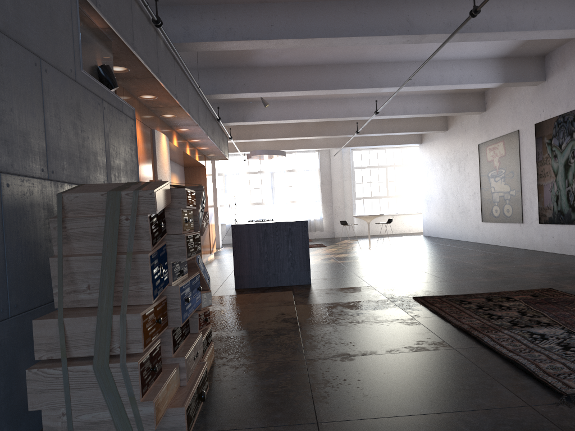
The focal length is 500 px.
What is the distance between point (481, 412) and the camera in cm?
252

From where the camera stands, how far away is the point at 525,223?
1115 cm

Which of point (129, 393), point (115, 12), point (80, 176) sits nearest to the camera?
point (129, 393)

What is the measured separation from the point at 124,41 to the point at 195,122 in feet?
12.8

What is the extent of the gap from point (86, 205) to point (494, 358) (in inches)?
107

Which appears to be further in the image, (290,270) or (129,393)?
(290,270)

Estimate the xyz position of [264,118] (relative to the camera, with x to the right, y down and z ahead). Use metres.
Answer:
(-1.11, -2.73, 12.58)

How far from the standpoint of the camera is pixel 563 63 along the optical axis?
9.38 meters

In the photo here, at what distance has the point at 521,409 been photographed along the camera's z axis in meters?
2.52

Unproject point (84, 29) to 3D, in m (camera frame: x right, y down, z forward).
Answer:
(-1.73, -1.52, 3.83)

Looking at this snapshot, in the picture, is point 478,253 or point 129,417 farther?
point 478,253

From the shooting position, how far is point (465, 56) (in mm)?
9721

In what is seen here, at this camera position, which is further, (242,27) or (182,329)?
(242,27)

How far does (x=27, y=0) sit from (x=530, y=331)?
4.08 m

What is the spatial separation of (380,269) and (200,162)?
5.49 m

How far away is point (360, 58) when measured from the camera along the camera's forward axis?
9.46 m

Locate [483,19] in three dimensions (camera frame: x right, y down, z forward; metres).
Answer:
(2.46, -2.91, 6.98)

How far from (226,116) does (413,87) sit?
4898 mm

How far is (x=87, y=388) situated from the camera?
6.87 feet

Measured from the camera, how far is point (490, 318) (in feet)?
14.8

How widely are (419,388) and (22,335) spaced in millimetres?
2149

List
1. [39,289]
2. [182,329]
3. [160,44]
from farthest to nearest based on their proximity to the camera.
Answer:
[160,44]
[182,329]
[39,289]

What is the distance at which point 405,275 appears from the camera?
7.83 meters
